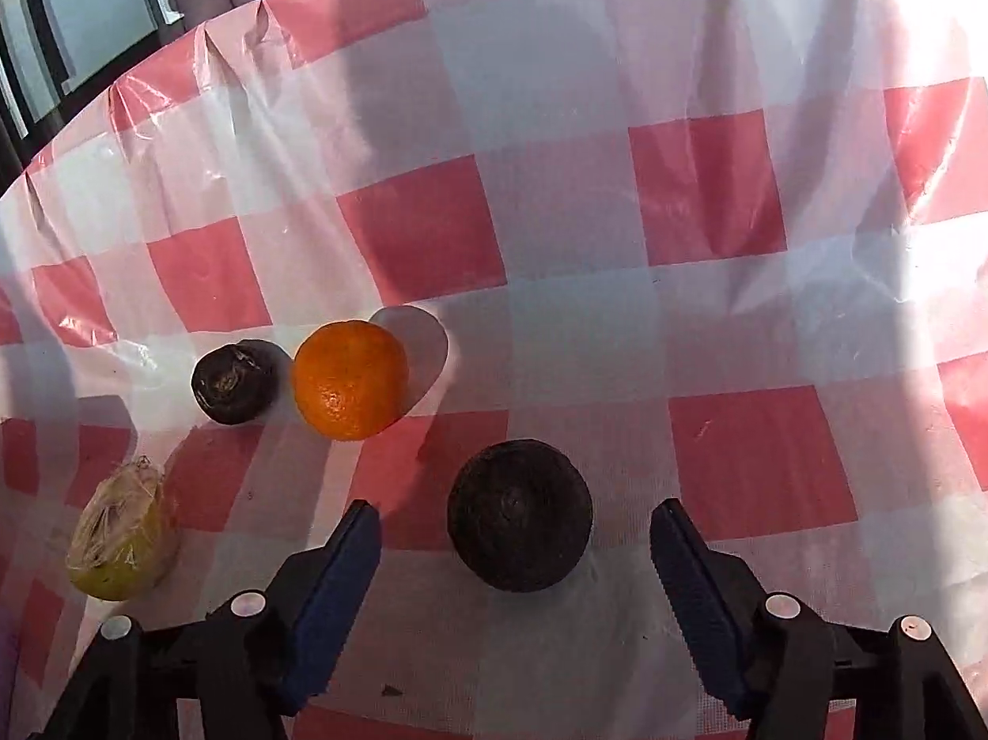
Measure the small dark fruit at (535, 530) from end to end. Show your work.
Real span ≈ 3.9 cm
Endpoints: (467, 462), (573, 568)
Apparent span = √((573 - 467)² + (568 - 462)²) = 150 px
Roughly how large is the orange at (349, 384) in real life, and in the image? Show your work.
Real span ≈ 4.2 cm
Endpoints: (349, 321), (349, 439)
Apparent span = 439 - 321 = 118 px
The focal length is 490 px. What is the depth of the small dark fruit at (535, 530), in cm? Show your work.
Distance from the camera = focal length × real span / apparent span = 490 × 3.9 / 150 = 12.7 cm
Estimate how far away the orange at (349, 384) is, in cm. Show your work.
Distance from the camera = focal length × real span / apparent span = 490 × 4.2 / 118 = 17.4 cm
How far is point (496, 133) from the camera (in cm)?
15.4
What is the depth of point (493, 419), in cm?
17.3
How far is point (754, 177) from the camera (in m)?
0.15
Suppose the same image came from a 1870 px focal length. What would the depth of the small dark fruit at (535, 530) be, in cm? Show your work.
Distance from the camera = focal length × real span / apparent span = 1870 × 3.9 / 150 = 48.6 cm
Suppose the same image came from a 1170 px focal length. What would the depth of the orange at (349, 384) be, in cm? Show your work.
Distance from the camera = focal length × real span / apparent span = 1170 × 4.2 / 118 = 41.6 cm
